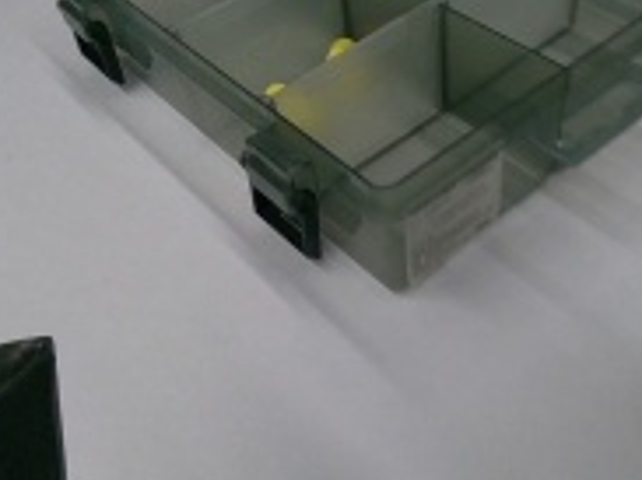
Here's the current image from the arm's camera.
Work out how far point (x=219, y=134) is from the camera's viewpoint.
a) 47.9 centimetres
b) 25.2 centimetres
Answer: b
Work out how far point (x=103, y=1) is from the camera's viewpoint.
a) 15.1 centimetres
b) 26.4 centimetres
Answer: b
Work out how far point (x=99, y=173) is from the camera's viewpoint.
a) 26.3 centimetres
b) 12.3 centimetres
Answer: a
Work out how far point (x=443, y=82) is from the camera's viewpoint.
a) 12.4 centimetres
b) 24.5 centimetres
c) 8.8 centimetres
d) 17.4 centimetres
Answer: b
Work out how far point (x=89, y=89) is from the camera's viewpoint.
a) 16.5 centimetres
b) 29.5 centimetres
Answer: b
Work out how far point (x=22, y=289) is from the camera's viewpoint.
a) 5.2 centimetres
b) 8.5 centimetres
c) 14.1 centimetres
d) 23.3 centimetres
Answer: d
How far does the camera sit from point (x=303, y=208)?
a) 20.3 centimetres
b) 12.9 centimetres
c) 32.0 centimetres
d) 8.2 centimetres
Answer: a
